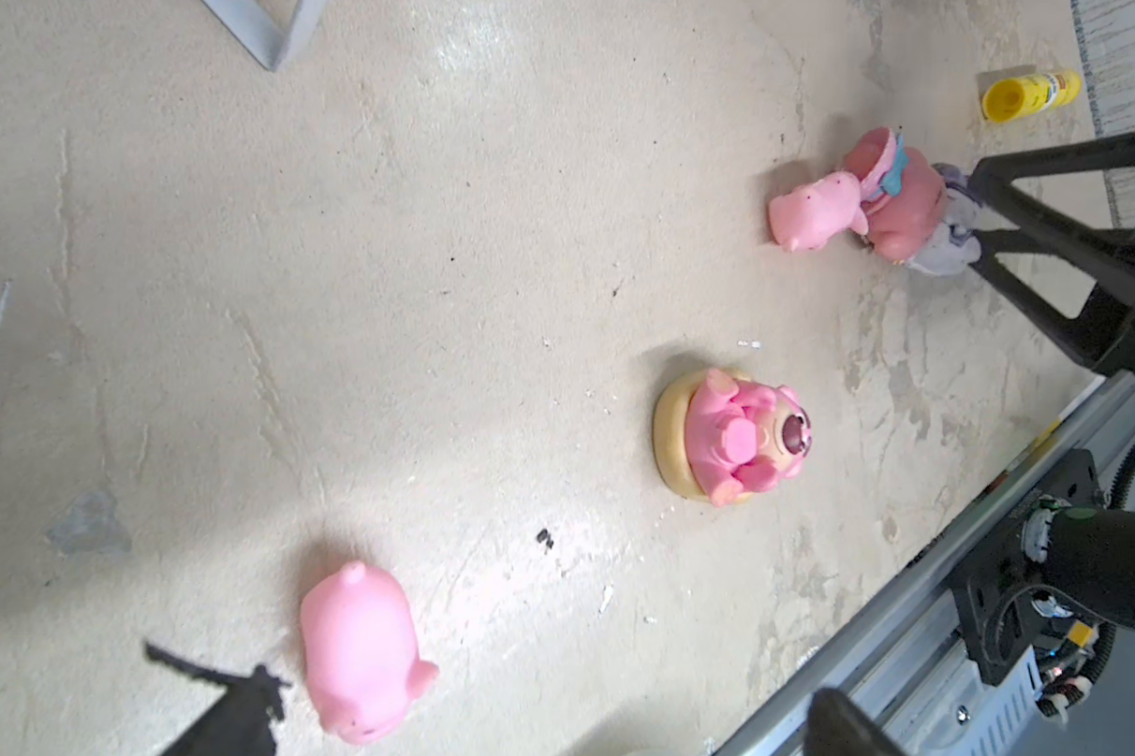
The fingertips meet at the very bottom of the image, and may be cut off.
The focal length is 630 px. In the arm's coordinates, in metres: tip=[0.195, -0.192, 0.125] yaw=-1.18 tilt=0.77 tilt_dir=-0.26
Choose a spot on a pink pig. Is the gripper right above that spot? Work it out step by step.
Pink pig: pixel (361, 644)
Where the gripper would land: (364, 605)
Gap right in the picture: about -0.001 m
Gap up in the picture: about -0.009 m
Picture right, in the arm's axes = (cos(yaw), sin(yaw)) = (cos(-1.18), sin(-1.18)) = (0.381, -0.925)
Picture up, in the arm's axes = (-sin(yaw), cos(yaw)) = (0.925, 0.381)
Move = gap right * picture right + gap up * picture up = -0.001 * (0.381, -0.925) + (-0.009) * (0.925, 0.381) = (-0.009, -0.003) m
New position = tip + move = (0.195, -0.192) + (-0.009, -0.003) = (0.186, -0.195) m
Distance to move = sqrt((-0.009)^2 + (-0.003)^2) = 0.009 m
Lined up (within 0.02 m)? 0.009 < 0.02, so yes
